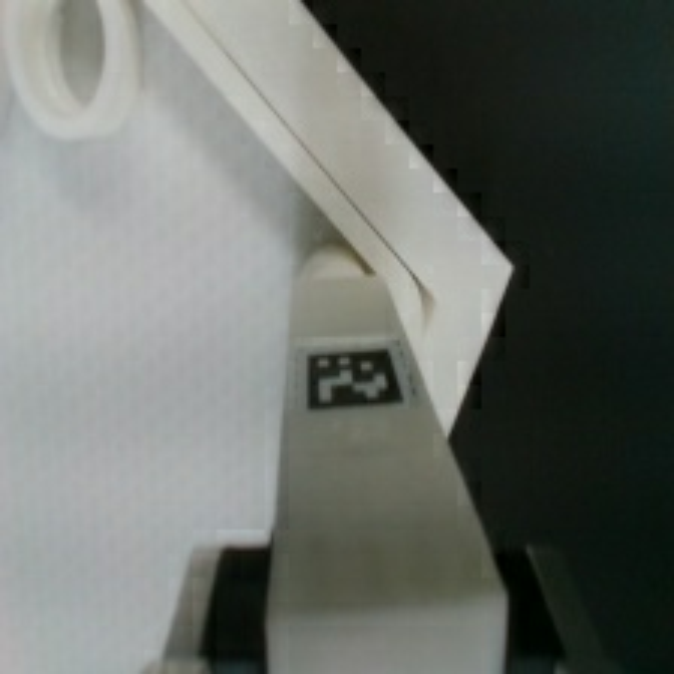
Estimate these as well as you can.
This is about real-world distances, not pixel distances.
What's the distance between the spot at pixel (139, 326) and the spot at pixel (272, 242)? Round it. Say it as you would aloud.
two inches
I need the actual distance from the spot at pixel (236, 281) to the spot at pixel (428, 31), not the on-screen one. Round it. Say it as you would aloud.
four inches
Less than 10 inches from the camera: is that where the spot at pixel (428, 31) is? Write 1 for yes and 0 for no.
1
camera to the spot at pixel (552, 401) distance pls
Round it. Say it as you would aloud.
eight inches
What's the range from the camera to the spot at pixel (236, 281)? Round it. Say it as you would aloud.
seven inches
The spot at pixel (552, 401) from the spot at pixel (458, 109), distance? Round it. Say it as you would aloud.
three inches
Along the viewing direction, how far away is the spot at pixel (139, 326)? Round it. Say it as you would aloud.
seven inches
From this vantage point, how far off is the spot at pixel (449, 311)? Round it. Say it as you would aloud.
seven inches
